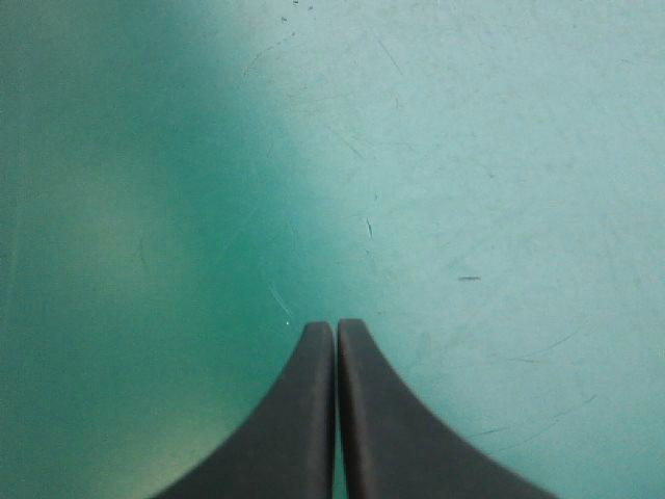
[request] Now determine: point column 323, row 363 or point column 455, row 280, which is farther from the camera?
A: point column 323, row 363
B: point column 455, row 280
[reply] B
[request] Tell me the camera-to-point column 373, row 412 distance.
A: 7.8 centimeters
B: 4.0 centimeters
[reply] A
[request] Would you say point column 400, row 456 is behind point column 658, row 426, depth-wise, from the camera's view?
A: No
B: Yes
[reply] A
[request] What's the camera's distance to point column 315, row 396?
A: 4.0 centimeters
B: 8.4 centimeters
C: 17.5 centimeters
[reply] B
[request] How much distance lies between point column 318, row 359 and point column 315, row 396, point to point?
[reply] 1.3 centimeters.
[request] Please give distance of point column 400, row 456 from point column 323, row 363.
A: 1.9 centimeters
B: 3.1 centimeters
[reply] B
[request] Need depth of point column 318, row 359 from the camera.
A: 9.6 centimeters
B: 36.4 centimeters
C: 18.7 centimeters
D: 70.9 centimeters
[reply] A
